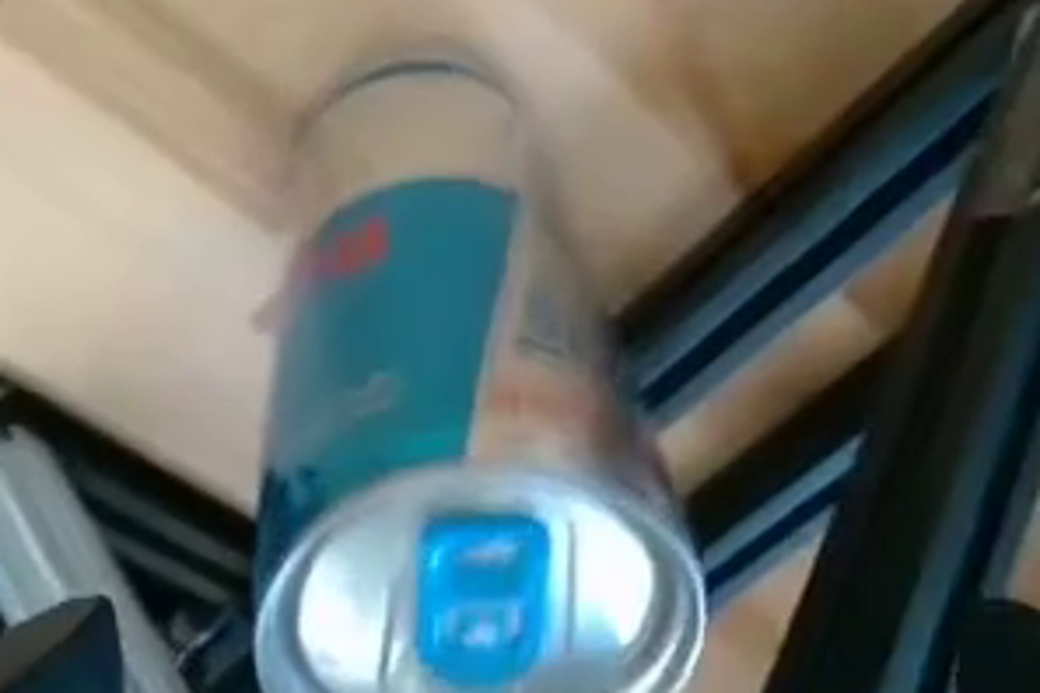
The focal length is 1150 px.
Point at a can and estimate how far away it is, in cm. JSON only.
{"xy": [477, 589], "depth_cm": 13.1}
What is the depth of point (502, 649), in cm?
13.6
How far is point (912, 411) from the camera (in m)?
0.17
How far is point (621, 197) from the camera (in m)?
0.25
